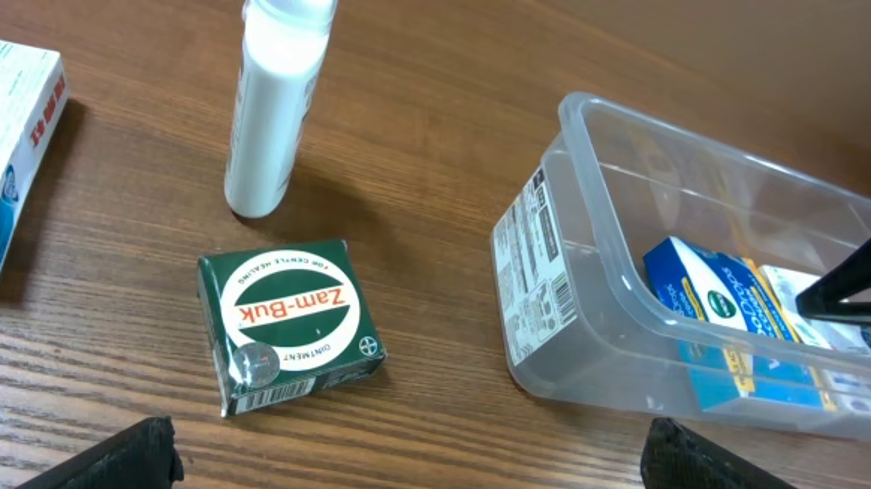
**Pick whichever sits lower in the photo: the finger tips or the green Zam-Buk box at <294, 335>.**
The finger tips are lower in the photo.

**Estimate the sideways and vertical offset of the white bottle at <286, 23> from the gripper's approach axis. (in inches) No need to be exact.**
To line the gripper up with the white bottle at <286, 23> in its own frame, it should move 2 in to the left and 3 in up.

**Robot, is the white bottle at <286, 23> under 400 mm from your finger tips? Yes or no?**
Yes.

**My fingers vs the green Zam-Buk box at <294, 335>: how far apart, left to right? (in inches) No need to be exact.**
Around 2 in to the left.

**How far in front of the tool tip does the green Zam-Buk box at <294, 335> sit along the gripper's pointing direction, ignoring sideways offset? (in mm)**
The green Zam-Buk box at <294, 335> is 87 mm ahead.

